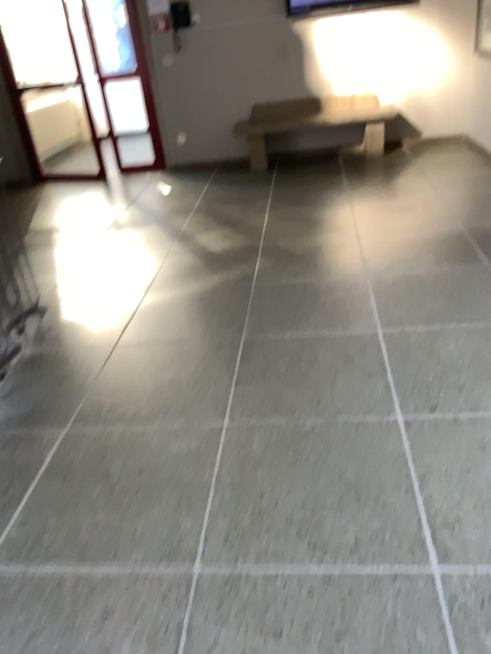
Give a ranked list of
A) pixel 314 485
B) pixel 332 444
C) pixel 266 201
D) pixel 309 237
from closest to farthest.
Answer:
pixel 314 485 < pixel 332 444 < pixel 309 237 < pixel 266 201

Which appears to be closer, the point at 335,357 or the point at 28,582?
the point at 28,582

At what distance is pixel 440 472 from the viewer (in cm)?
186

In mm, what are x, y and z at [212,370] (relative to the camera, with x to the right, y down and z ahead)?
(-163, 216, 2592)

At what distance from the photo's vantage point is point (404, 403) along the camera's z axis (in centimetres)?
220

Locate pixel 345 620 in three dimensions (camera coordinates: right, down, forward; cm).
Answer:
(26, 78, 144)

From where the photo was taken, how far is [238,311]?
10.2ft

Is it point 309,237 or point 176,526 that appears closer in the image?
point 176,526

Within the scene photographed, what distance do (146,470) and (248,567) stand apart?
599 mm

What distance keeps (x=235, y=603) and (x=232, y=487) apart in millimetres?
440

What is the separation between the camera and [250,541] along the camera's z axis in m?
1.70

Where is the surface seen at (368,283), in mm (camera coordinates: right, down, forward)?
(719, -245, 3209)

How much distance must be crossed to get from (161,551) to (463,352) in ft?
5.19

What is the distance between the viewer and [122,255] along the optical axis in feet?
13.6

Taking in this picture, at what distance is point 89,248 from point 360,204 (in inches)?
89.0

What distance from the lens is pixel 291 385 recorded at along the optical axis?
2.41 meters

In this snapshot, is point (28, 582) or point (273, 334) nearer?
point (28, 582)

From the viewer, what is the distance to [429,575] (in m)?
1.52

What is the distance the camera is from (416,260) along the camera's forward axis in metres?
3.41

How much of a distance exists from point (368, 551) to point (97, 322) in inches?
83.6

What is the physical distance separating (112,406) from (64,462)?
1.20 ft

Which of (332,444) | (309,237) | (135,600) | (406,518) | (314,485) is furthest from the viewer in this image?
(309,237)

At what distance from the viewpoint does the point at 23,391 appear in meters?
2.63
